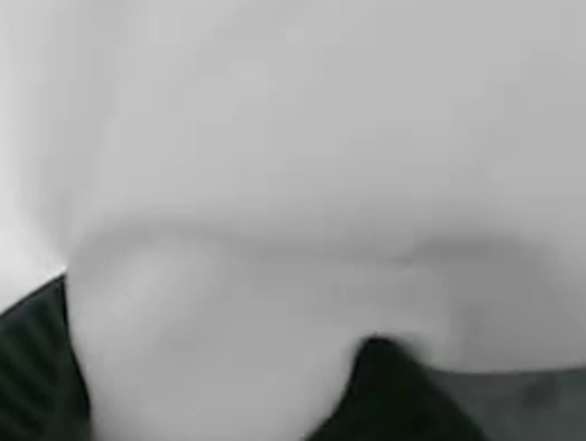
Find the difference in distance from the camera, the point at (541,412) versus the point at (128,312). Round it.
5 centimetres
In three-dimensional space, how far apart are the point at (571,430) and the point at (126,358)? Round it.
9 centimetres
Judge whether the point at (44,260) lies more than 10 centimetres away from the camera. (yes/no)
Yes
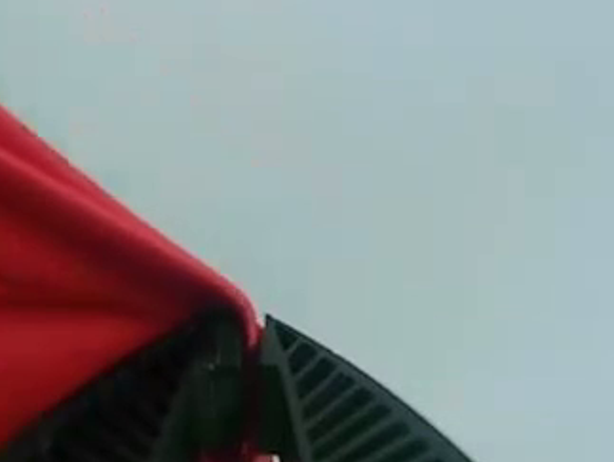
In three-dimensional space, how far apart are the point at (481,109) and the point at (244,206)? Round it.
12 centimetres
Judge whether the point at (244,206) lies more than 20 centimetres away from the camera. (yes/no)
Yes
